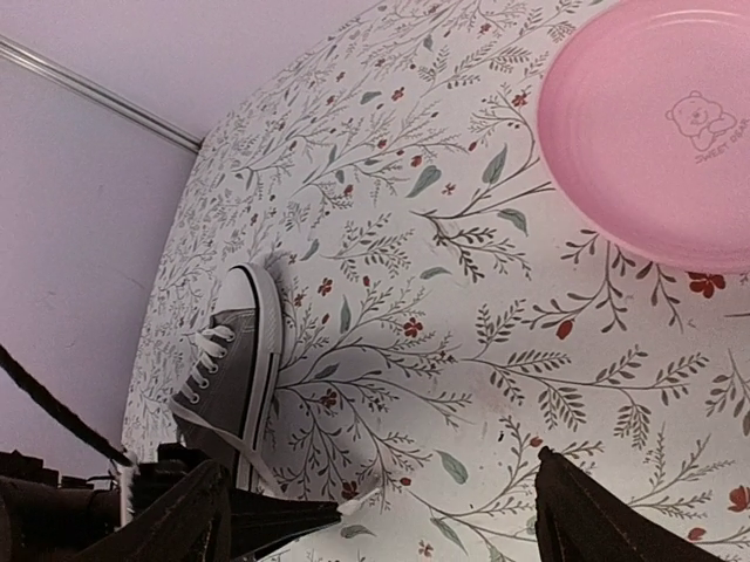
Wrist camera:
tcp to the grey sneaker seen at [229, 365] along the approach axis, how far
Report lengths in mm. 202 millimetres.
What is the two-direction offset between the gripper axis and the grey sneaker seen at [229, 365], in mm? 129 millimetres left, 121 millimetres down.
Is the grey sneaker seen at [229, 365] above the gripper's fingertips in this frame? Yes.
